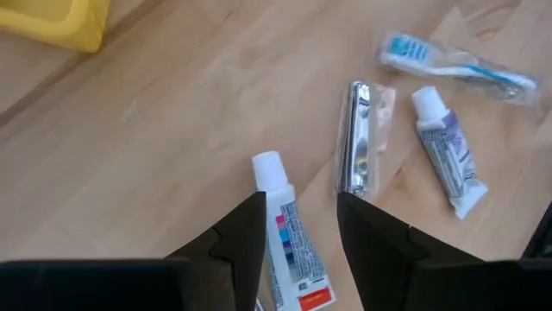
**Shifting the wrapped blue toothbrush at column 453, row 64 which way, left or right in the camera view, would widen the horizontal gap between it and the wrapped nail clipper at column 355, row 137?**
Right.

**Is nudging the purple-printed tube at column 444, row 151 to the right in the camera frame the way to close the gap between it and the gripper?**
No.

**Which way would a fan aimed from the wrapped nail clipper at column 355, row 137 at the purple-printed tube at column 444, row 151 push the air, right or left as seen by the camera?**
Right.

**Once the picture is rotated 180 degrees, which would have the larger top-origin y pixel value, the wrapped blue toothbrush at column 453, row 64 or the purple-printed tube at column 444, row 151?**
The wrapped blue toothbrush.

